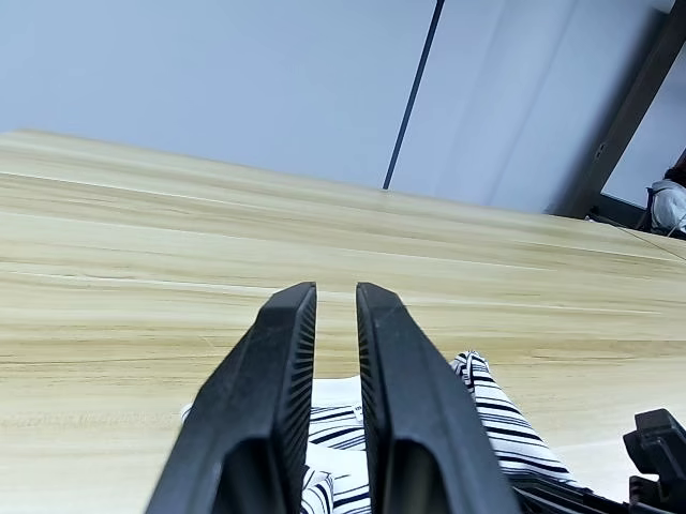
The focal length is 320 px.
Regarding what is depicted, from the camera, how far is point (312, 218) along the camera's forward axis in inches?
23.57

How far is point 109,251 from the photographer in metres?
0.372

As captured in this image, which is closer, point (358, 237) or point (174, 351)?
point (174, 351)

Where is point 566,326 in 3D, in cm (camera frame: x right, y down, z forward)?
(31.6, 7.3, 46.6)

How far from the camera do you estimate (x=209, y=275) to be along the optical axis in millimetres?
375

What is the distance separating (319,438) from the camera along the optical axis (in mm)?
230

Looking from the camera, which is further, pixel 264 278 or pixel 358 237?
pixel 358 237

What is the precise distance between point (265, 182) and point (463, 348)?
21.72 inches

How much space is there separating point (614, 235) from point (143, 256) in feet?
4.574

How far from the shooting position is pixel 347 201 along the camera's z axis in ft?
2.434

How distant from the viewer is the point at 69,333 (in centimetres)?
26.3

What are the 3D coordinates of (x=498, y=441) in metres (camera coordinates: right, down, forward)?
(0.118, 0.129, 0.251)

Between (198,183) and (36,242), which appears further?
(198,183)

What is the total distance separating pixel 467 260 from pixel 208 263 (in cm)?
44.0

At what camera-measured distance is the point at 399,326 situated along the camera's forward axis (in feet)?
0.234

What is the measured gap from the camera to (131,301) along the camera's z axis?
1.022 feet

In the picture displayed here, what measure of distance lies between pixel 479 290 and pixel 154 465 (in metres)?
0.452
